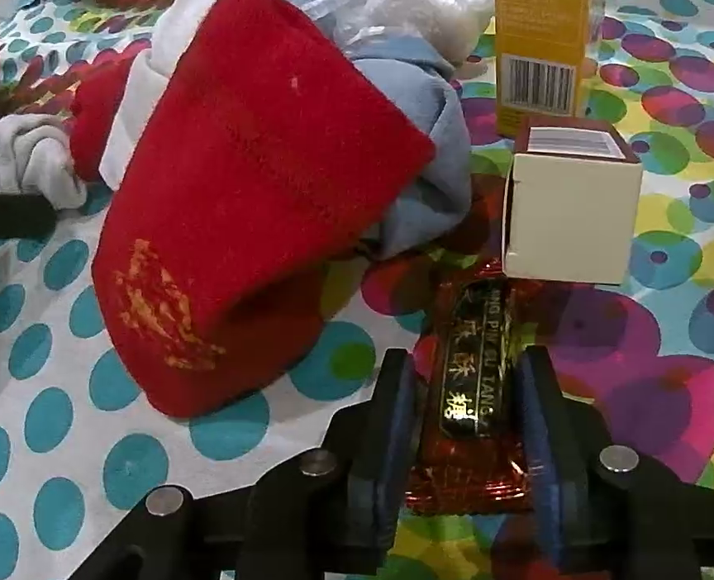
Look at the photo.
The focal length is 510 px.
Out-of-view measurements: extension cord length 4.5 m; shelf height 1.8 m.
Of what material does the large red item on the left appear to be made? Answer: It appears to be made of a soft, felt-like fabric.
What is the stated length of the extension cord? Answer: The stated length of the extension cord is 4.5 m.
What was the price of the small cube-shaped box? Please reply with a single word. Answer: Unknown
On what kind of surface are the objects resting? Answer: A colourful, dotted cloth
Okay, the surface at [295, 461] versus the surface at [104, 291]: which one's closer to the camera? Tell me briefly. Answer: The nearer one is the surface at [295, 461].
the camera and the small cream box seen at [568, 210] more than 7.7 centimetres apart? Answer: yes
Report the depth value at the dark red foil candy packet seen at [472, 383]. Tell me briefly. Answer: Around 11.4 centimetres.
